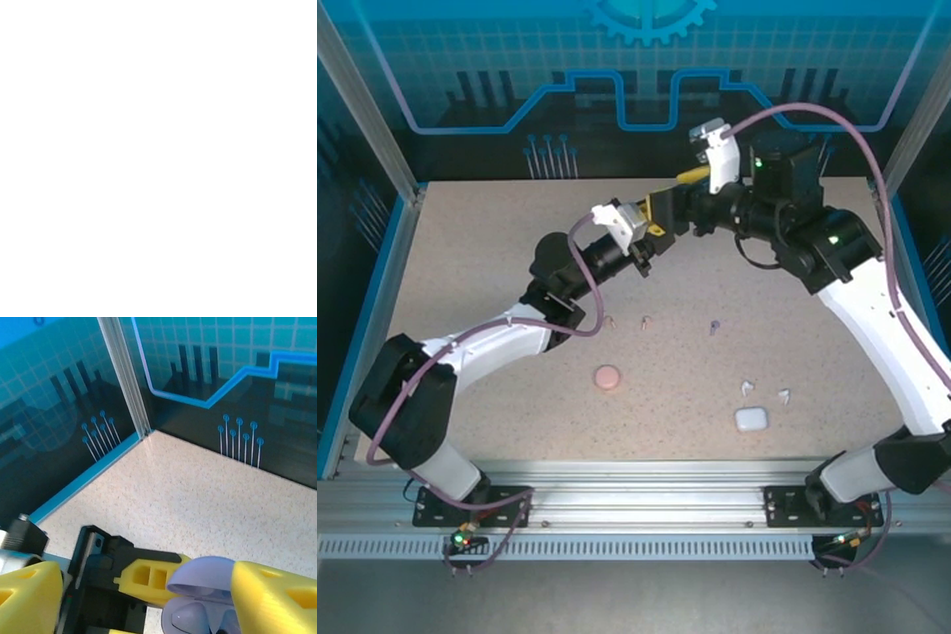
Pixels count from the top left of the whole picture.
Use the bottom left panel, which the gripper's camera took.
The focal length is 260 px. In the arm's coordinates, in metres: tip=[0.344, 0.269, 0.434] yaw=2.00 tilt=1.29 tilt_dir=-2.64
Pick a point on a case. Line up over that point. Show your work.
Case: at (197, 617)
Where the gripper would land: (168, 617)
Offset right in the image ≈ 0.013 m
Offset up in the image ≈ -0.002 m
Image right, in the arm's axes = (cos(yaw), sin(yaw)) = (cos(2.00), sin(2.00)) = (-0.416, 0.909)
Image up, in the arm's axes = (-sin(yaw), cos(yaw)) = (-0.909, -0.416)
Move = offset right × image right + offset up × image up = 0.013 × (-0.416, 0.909) + (-0.002) × (-0.909, -0.416) = (-0.004, 0.013) m
Target = tip + move = (0.344, 0.269) + (-0.004, 0.013) = (0.340, 0.282) m
Distance to move = √((-0.004)² + 0.013²) = 0.014 m
Lined up to begin with (within 0.02 m)? 0.014 < 0.02, so yes
